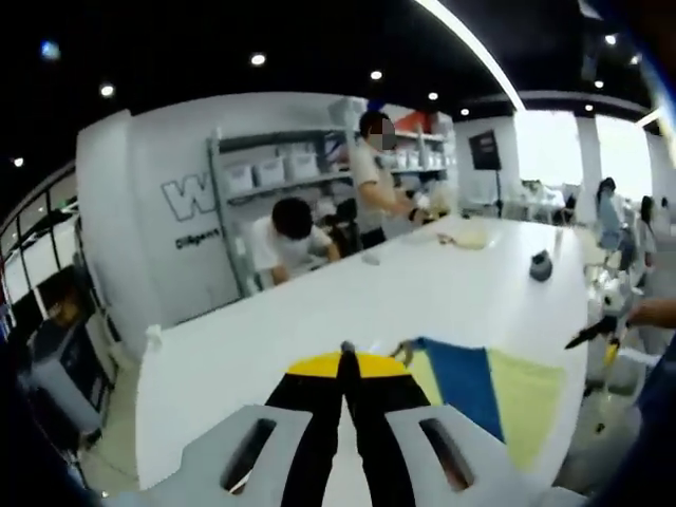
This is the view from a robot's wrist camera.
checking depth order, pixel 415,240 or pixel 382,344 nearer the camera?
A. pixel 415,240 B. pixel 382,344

B

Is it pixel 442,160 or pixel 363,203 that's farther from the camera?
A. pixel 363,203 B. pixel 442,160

B

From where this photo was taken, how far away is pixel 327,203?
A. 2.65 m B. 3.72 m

A

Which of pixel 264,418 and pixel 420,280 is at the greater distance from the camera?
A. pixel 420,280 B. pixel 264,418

A

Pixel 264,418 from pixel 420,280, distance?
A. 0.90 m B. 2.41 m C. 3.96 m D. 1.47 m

A

